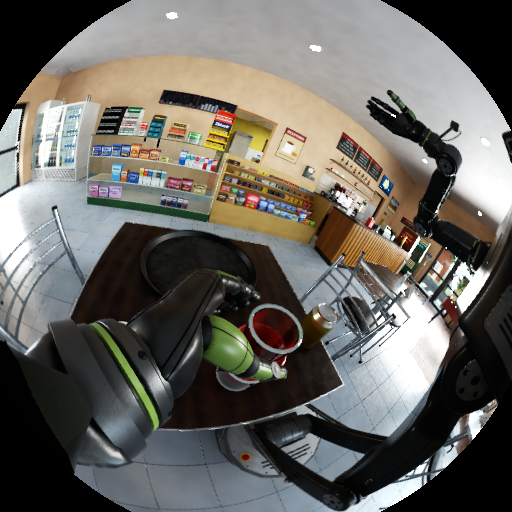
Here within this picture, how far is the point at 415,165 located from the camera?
343.1 centimetres

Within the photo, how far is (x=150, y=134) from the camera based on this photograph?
154.8 cm

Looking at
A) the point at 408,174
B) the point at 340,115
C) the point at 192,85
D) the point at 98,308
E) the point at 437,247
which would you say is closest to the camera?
the point at 98,308

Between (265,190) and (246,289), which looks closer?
(246,289)

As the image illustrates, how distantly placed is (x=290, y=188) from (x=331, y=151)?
2266 mm

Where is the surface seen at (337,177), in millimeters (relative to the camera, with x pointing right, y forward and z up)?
(2410, 4312, 2322)

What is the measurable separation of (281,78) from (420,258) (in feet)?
24.655

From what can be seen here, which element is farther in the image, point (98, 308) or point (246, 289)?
point (98, 308)

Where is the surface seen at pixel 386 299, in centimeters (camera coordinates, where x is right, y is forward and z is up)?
(112.3, 114.4, -37.4)

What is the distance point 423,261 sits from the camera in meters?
4.653

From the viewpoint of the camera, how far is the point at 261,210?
2632 mm

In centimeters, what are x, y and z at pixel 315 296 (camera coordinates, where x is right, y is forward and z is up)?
(70.5, 191.1, -48.0)

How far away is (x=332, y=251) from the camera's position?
2.732 m

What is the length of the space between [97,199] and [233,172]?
2208 mm

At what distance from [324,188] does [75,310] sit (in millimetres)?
5283

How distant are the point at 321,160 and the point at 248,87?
8.703 ft

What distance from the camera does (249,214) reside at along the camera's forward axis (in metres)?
2.589

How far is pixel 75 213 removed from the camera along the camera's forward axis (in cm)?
136.4

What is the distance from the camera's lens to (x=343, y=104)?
261.0 centimetres

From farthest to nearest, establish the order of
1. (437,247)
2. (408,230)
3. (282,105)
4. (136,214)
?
(437,247) > (408,230) > (282,105) > (136,214)

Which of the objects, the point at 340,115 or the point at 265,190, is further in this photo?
the point at 340,115

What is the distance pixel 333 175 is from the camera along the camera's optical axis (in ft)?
13.936

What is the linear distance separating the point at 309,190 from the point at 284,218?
3.582ft
